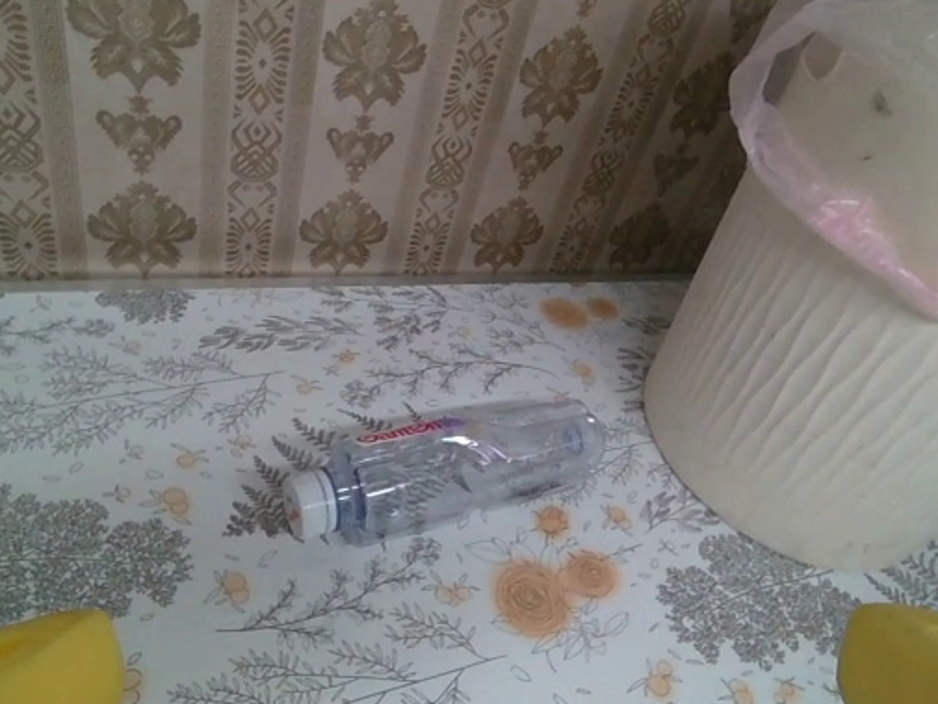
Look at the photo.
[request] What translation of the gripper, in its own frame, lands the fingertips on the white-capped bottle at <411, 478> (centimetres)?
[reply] left by 3.0, down by 13.6, forward by 24.1
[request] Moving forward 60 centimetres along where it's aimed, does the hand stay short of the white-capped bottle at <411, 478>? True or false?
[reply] false
